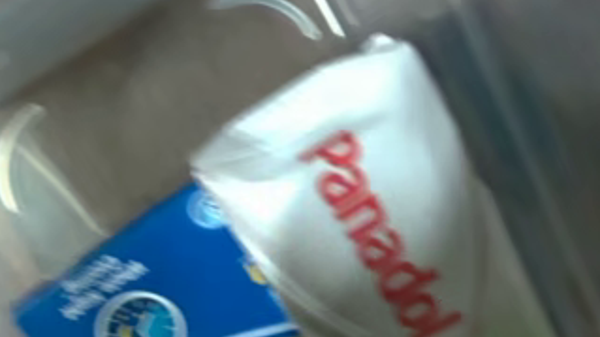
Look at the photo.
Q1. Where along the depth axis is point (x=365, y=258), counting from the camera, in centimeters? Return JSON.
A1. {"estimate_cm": 12.0}

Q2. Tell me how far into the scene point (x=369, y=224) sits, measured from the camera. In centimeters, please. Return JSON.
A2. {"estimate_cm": 11.9}

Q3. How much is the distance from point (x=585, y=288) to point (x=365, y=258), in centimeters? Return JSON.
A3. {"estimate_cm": 11.8}

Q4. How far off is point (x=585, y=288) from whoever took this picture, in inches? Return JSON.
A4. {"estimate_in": 8.0}

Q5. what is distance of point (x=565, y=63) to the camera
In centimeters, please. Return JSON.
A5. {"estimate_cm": 19.4}

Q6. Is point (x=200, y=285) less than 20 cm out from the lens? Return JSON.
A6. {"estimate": true}

